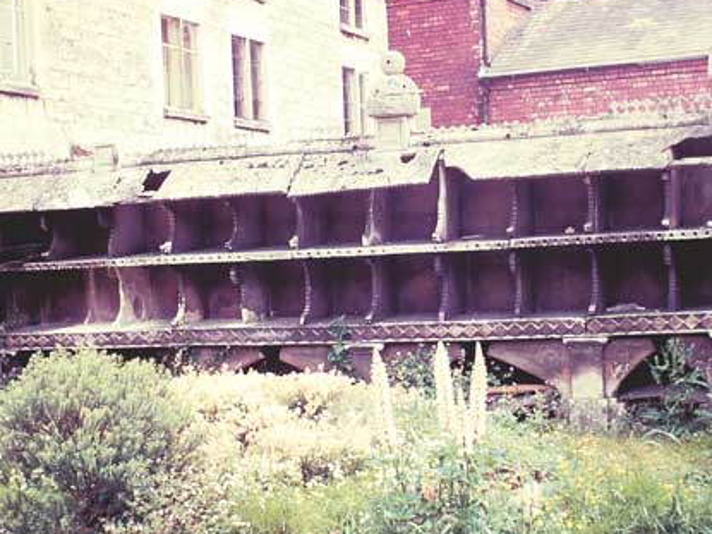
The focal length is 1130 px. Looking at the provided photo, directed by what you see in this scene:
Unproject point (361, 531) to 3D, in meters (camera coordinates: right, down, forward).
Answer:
(0.03, 1.40, 5.95)

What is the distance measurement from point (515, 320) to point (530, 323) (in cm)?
15

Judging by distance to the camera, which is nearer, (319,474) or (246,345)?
(319,474)

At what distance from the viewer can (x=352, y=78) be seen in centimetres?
2551

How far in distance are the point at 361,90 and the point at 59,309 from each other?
46.7 feet

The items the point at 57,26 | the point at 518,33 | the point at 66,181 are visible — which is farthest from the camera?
the point at 518,33

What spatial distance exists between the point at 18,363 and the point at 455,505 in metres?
7.86

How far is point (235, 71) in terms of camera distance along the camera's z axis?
21.4 m

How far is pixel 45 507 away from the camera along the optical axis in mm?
6842

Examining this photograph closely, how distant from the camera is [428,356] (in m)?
10.7

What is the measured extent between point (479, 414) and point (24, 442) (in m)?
2.99

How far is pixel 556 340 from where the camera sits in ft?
33.9

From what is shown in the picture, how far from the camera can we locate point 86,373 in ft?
23.7

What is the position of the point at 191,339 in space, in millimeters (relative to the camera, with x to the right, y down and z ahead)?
(-1693, 741, 11561)

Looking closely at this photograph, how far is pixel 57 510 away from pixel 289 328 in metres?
4.56

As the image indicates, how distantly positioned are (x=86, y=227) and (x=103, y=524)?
6.21m

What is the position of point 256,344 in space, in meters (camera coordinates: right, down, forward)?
(-1.00, 0.78, 11.34)

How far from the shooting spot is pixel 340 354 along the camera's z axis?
36.1 feet

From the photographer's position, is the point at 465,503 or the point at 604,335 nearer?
the point at 465,503

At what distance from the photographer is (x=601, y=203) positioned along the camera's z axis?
10370 millimetres

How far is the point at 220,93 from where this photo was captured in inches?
807

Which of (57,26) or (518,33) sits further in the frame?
(518,33)

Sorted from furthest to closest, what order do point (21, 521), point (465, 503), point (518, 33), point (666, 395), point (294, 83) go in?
point (518, 33), point (294, 83), point (666, 395), point (21, 521), point (465, 503)
